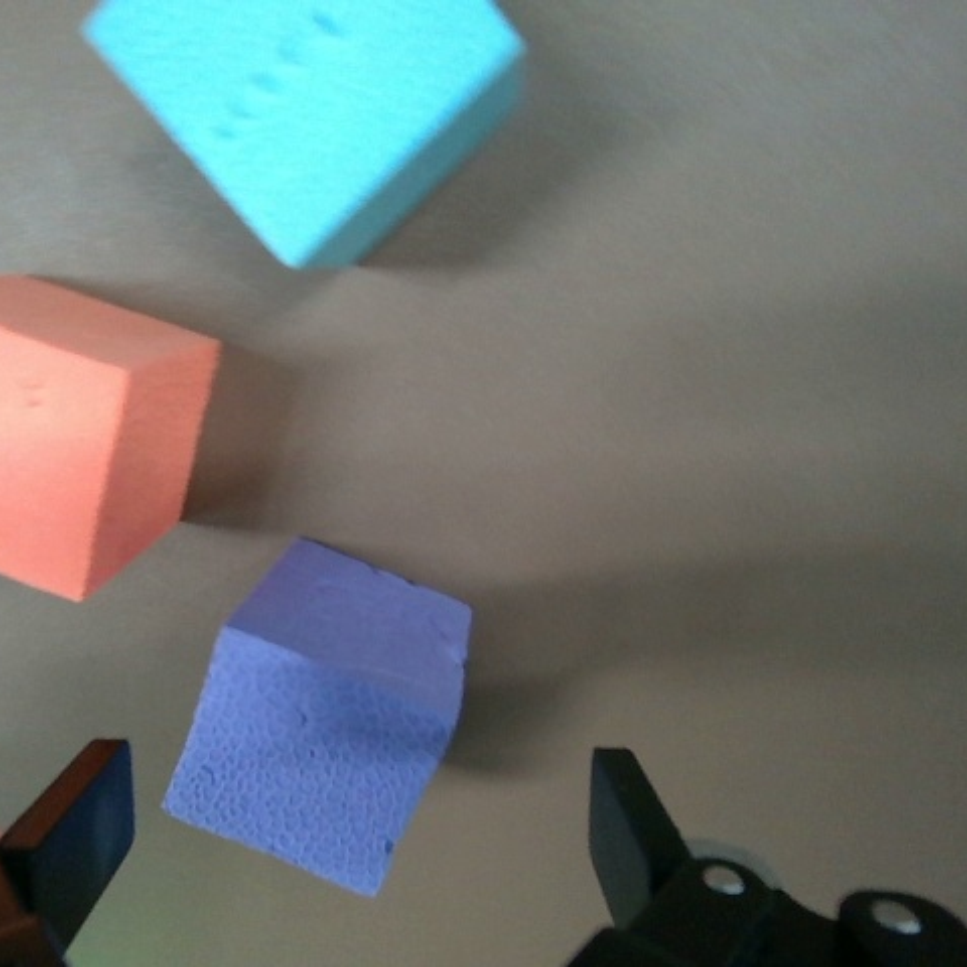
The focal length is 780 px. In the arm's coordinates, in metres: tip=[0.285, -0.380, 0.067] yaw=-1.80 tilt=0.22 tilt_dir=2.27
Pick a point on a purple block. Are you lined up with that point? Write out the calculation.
Purple block: at (323, 716)
Where the gripper would land: (378, 734)
Offset right in the image ≈ -0.013 m
Offset up in the image ≈ 0.004 m
Image right, in the arm's axes = (cos(yaw), sin(yaw)) = (cos(-1.80), sin(-1.80)) = (-0.227, -0.974)
Image up, in the arm's axes = (-sin(yaw), cos(yaw)) = (0.974, -0.227)
Move = offset right · image right + offset up · image up = -0.013 · (-0.227, -0.974) + 0.004 · (0.974, -0.227) = (0.007, 0.012) m
Goal = tip + move = (0.285, -0.380) + (0.007, 0.012) = (0.292, -0.368) m
Length of the move = √(0.007² + 0.012²) = 0.014 m
Lined up (within 0.02 m)? 0.014 < 0.02, so yes
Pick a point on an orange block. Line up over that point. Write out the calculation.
Orange block: at (23, 434)
Where the gripper would land: (378, 734)
Offset right in the image ≈ -0.076 m
Offset up in the image ≈ 0.072 m
Image right, in the arm's axes = (cos(yaw), sin(yaw)) = (cos(-1.80), sin(-1.80)) = (-0.227, -0.974)
Image up, in the arm's axes = (-sin(yaw), cos(yaw)) = (0.974, -0.227)
Move = offset right · image right + offset up · image up = -0.076 · (-0.227, -0.974) + 0.072 · (0.974, -0.227) = (0.087, 0.058) m
Goal = tip + move = (0.285, -0.380) + (0.087, 0.058) = (0.372, -0.322) m
Length of the move = √(0.087² + 0.058²) = 0.105 m
Lined up to begin with (within 0.02 m)? 0.105 ≥ 0.02, so no
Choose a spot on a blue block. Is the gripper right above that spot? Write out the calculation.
Blue block: at (307, 113)
Where the gripper would land: (378, 734)
Offset right in the image ≈ -0.009 m
Offset up in the image ≈ 0.134 m
Image right, in the arm's axes = (cos(yaw), sin(yaw)) = (cos(-1.80), sin(-1.80)) = (-0.227, -0.974)
Image up, in the arm's axes = (-sin(yaw), cos(yaw)) = (0.974, -0.227)
Move = offset right · image right + offset up · image up = -0.009 · (-0.227, -0.974) + 0.134 · (0.974, -0.227) = (0.133, -0.022) m
Goal = tip + move = (0.285, -0.380) + (0.133, -0.022) = (0.418, -0.402) m
Length of the move = √(0.133² + (-0.022)²) = 0.135 m
Lined up (within 0.02 m)? 0.135 ≥ 0.02, so no
